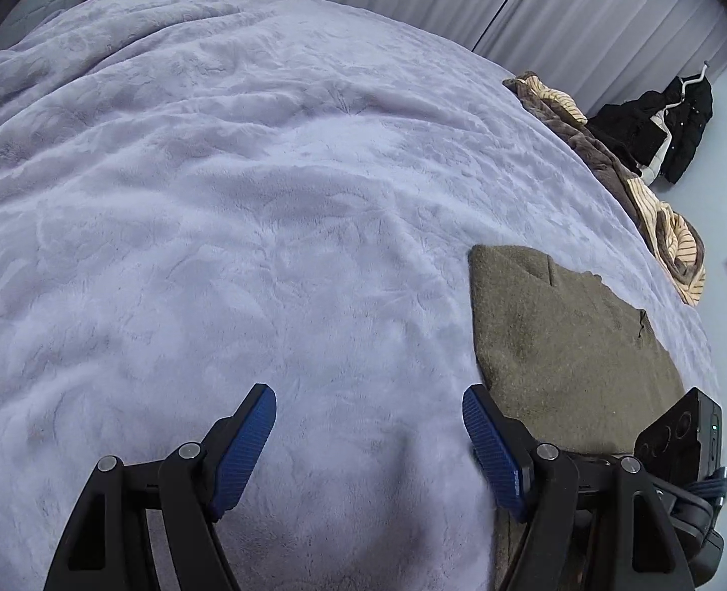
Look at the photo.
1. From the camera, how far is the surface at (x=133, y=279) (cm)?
14 centimetres.
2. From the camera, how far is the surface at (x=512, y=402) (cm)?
17 centimetres.
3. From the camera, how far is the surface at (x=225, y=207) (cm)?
18 centimetres.
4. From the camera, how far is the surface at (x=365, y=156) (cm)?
26 centimetres.
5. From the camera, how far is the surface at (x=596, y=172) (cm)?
54 centimetres.
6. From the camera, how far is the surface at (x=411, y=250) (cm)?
21 centimetres.
